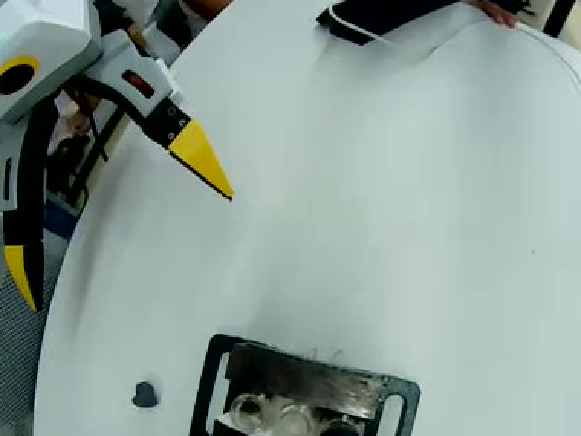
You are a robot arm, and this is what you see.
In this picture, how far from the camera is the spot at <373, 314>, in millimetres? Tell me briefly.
Relative to the camera, the spot at <373, 314> sits at a depth of 192 millimetres.
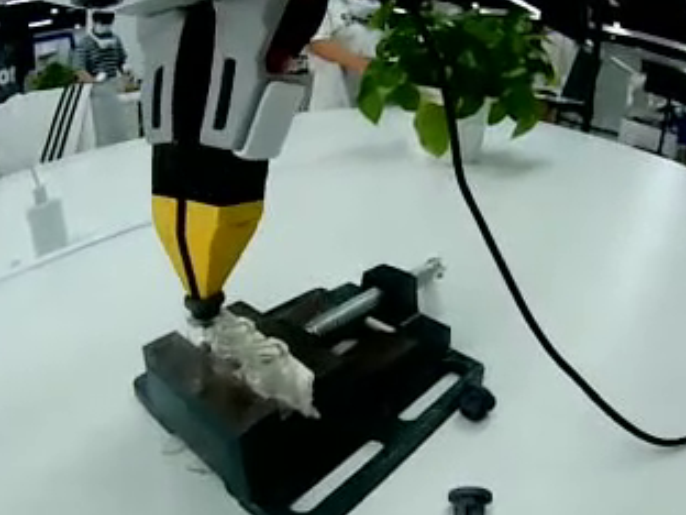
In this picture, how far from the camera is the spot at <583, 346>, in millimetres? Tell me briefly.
Relative to the camera, the spot at <583, 346> sits at a depth of 287 millimetres.
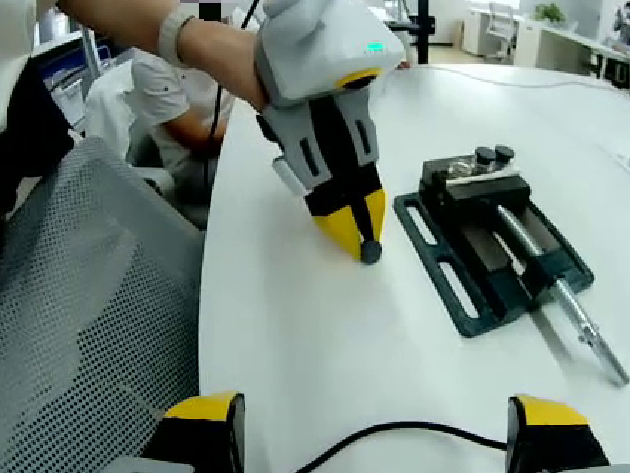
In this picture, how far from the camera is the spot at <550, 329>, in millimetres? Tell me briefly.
Relative to the camera, the spot at <550, 329> sits at a depth of 171 millimetres.
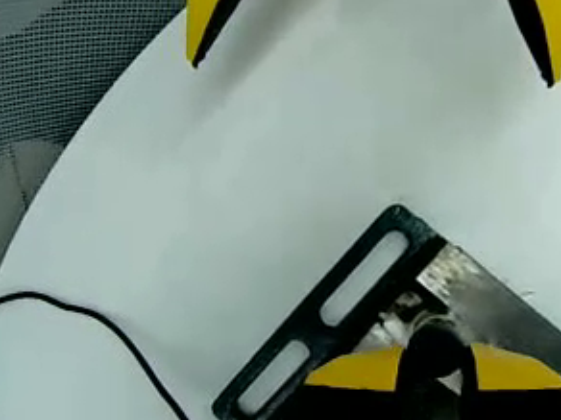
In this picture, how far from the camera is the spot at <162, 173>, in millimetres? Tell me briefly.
Relative to the camera, the spot at <162, 173> sits at a depth of 229 millimetres.
